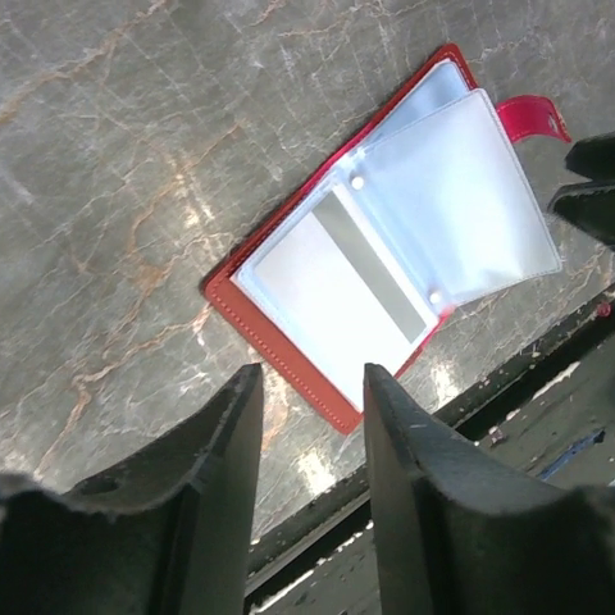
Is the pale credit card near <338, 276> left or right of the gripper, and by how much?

right by 1.1 cm

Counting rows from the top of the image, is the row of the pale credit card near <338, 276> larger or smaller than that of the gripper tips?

smaller

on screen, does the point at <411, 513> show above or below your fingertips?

below

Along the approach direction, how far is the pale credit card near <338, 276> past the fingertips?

8.6 cm

